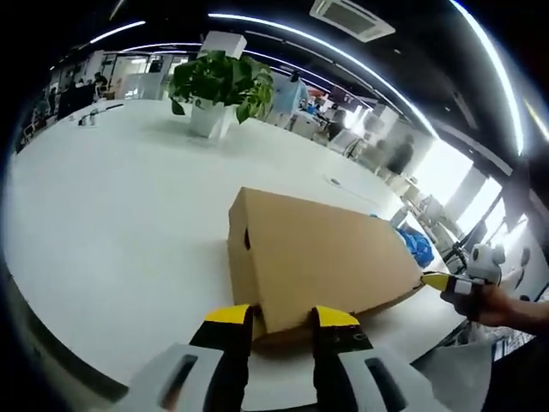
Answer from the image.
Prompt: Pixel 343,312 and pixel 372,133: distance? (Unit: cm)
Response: 401.0cm

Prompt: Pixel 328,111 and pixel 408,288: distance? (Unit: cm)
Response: 333.5cm

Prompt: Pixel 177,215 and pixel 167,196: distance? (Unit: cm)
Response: 5.1cm

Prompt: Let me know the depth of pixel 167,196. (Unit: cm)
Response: 26.3cm

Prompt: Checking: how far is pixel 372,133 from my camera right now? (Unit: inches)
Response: 121.7in

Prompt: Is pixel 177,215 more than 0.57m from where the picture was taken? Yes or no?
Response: no

